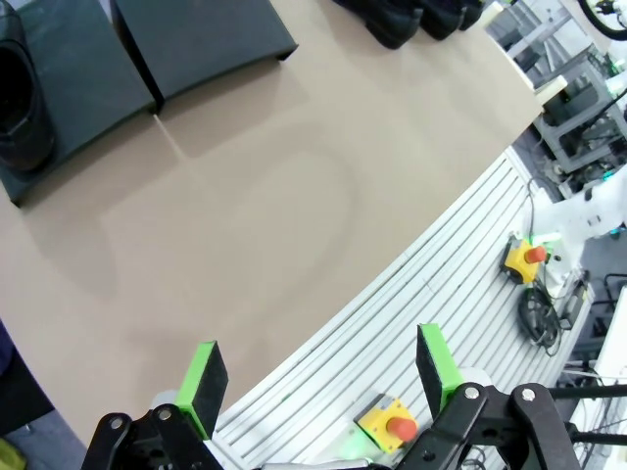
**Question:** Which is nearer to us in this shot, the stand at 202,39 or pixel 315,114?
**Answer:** the stand at 202,39

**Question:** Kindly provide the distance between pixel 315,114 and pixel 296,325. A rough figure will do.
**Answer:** roughly 31 cm

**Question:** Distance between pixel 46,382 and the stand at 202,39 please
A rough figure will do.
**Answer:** roughly 47 cm

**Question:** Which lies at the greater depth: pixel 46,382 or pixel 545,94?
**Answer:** pixel 545,94

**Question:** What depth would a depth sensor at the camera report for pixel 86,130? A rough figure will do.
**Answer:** roughly 33 cm

